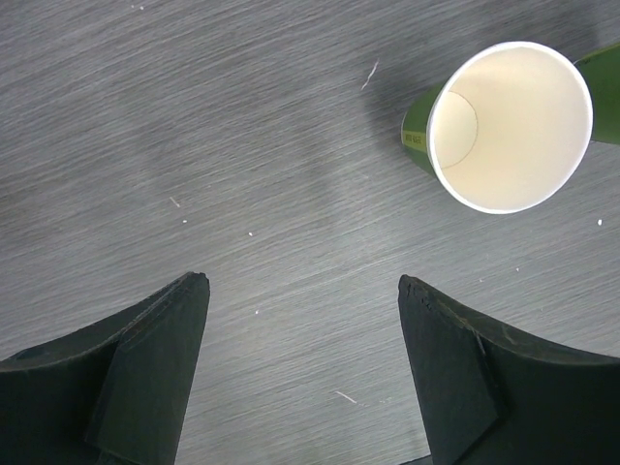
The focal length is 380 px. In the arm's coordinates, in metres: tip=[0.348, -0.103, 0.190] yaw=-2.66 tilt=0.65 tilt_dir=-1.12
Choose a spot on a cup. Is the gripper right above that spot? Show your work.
Cup: pixel (502, 133)
Spot straight below the gripper: (299, 209)
Error right in the picture ≈ 0.146 m
Error up in the picture ≈ 0.062 m
Picture right, in the arm's axes = (cos(yaw), sin(yaw)) = (cos(-2.66), sin(-2.66)) = (-0.886, -0.463)
Picture up, in the arm's axes = (-sin(yaw), cos(yaw)) = (0.463, -0.886)
Move = error right × picture right + error up × picture up = 0.146 × (-0.886, -0.463) + 0.062 × (0.463, -0.886) = (-0.101, -0.123) m
Target = tip + move = (0.348, -0.103) + (-0.101, -0.123) = (0.247, -0.226) m
Length of the move = √((-0.101)² + (-0.123)²) = 0.159 m
Lined up (within 0.02 m)? 0.159 ≥ 0.02, so no
